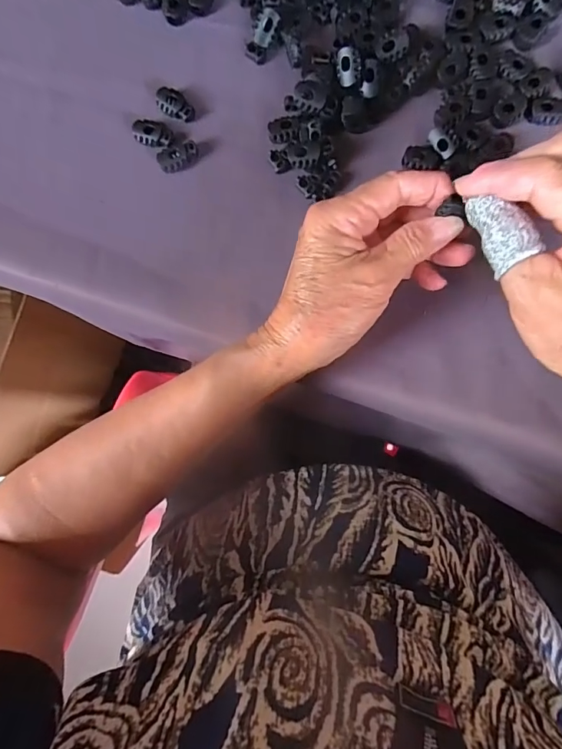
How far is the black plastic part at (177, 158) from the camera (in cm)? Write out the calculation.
Edges: (160, 167), (197, 145)
Physical size ≈ 3.0 cm
Apparent size = √((197 − 160)² + (167 − 145)²) = 43 px
Focal length ≈ 440 px
Distance from the camera = focal length × physical size ÷ apparent size = 440 × 3.0 ÷ 43 = 30.7 cm
